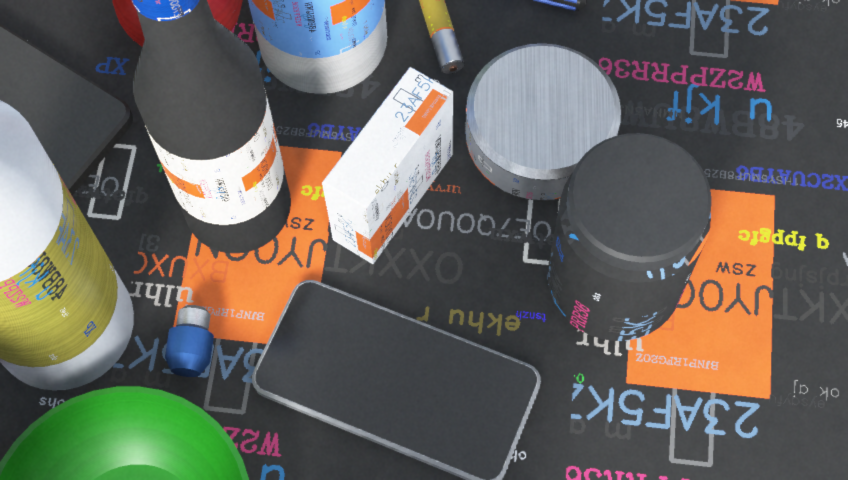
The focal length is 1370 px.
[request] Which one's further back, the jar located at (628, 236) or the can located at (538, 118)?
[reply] can
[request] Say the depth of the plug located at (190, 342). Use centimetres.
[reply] 71
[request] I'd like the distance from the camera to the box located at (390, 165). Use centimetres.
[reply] 70
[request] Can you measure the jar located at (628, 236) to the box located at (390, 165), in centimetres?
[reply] 13
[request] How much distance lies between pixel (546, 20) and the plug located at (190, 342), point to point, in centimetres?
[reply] 29
